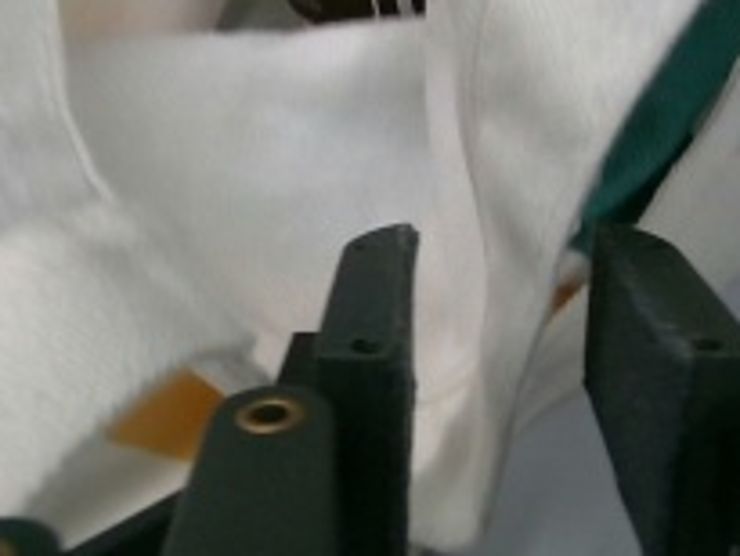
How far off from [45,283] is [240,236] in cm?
5.7

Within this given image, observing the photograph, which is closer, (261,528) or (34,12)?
(261,528)

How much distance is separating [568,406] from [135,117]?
0.103m

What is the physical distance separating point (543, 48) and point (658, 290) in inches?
1.19

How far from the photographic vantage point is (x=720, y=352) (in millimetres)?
72

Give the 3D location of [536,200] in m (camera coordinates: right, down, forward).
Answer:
(0.020, -0.009, 0.091)

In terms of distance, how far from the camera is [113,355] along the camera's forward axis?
9.5cm

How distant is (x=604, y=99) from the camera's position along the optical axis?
8.4 cm

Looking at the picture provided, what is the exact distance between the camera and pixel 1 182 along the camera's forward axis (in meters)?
0.125

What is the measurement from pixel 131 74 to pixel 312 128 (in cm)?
3.8

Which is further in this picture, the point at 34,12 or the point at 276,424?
the point at 34,12

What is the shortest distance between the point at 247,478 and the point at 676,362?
0.041m

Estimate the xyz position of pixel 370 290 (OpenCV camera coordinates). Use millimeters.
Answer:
(0, 1, 89)

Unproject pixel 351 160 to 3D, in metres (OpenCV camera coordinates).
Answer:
(-0.003, -0.023, 0.150)

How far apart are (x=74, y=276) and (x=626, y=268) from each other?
67 mm

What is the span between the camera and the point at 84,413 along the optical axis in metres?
0.093

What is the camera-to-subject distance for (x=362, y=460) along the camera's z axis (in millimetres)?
77

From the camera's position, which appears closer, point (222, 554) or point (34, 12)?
point (222, 554)

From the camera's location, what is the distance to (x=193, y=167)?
0.508 ft

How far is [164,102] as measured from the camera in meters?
0.154

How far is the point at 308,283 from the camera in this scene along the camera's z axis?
0.479 feet
